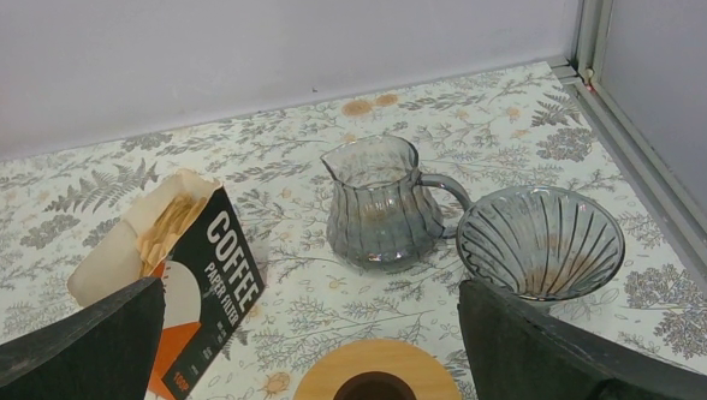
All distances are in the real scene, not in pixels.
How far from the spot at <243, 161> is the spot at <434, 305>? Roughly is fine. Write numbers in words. thirty-two centimetres
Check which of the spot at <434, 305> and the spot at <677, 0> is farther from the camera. the spot at <677, 0>
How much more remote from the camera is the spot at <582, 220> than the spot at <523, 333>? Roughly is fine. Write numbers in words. thirty centimetres
